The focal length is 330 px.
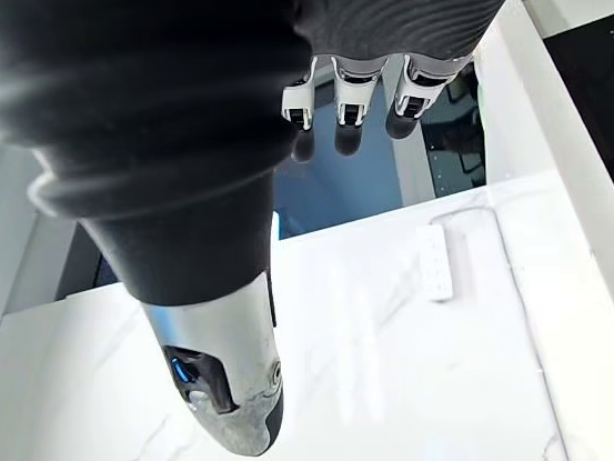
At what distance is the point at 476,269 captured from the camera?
0.876m

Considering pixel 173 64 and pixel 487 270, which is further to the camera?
pixel 487 270

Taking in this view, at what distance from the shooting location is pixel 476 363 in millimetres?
784

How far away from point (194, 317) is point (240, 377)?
0.017m

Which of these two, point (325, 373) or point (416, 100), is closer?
point (416, 100)

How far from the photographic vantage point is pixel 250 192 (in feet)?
0.202

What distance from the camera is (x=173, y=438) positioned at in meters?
1.010

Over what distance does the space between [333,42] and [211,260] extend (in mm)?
70

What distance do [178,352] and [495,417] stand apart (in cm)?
88.0

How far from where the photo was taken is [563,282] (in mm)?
461

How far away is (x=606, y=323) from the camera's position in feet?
1.135

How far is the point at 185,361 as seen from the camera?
0.067m

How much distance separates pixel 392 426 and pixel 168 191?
914 mm

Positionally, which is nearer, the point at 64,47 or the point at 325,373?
the point at 64,47

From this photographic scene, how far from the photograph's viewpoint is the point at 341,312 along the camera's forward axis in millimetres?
993

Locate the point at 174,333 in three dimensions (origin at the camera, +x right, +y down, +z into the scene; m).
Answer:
(-0.026, 0.020, 0.065)

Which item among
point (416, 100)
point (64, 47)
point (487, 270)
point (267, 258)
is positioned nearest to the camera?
point (64, 47)

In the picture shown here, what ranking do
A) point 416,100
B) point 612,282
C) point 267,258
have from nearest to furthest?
point 267,258, point 416,100, point 612,282

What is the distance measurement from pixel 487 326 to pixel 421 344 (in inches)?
6.36

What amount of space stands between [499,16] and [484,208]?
53.4 cm

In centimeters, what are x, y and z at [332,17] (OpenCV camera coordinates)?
(0.6, -5.1, 8.3)

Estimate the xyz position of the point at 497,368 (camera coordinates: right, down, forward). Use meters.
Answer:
(0.434, 0.314, 0.764)

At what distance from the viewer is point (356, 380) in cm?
88.3
